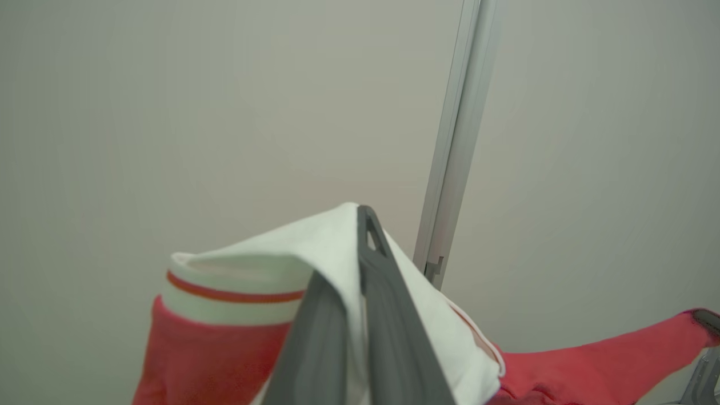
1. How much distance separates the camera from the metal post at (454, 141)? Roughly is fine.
434 millimetres
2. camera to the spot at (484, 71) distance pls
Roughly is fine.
415 millimetres
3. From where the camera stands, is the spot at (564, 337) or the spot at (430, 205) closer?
the spot at (430, 205)
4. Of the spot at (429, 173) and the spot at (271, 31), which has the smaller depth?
the spot at (271, 31)
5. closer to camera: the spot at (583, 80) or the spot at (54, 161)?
the spot at (54, 161)
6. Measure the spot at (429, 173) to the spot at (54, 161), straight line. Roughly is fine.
492 millimetres
